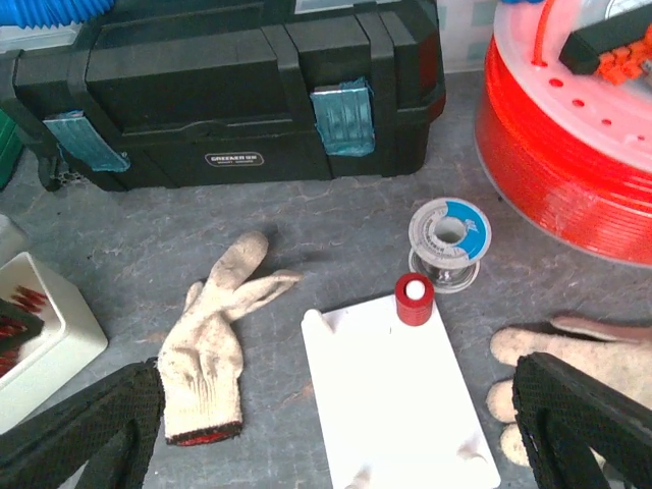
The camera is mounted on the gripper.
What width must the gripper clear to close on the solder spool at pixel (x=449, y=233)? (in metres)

0.060 m

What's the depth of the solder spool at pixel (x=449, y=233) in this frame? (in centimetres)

32.2 cm

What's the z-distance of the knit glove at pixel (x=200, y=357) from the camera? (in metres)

0.347 m

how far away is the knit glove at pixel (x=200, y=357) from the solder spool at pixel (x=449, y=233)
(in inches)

9.4 in

